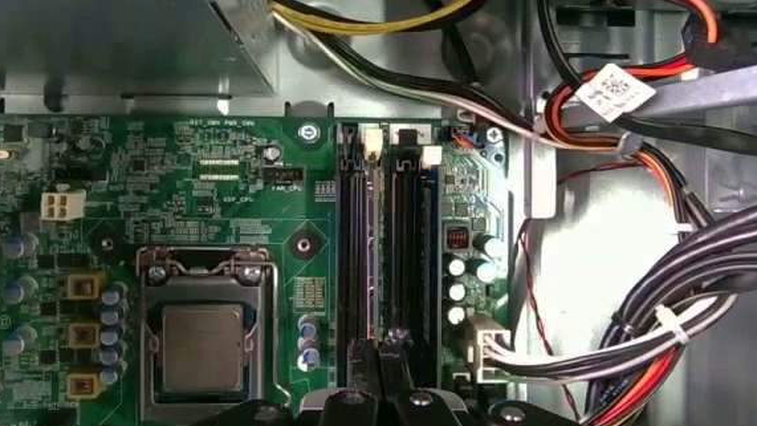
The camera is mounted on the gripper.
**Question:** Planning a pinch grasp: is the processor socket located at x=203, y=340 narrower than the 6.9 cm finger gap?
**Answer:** Yep

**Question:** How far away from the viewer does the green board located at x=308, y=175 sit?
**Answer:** 20.5 cm

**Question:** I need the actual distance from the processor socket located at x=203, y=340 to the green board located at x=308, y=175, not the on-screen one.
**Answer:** 7.3 cm

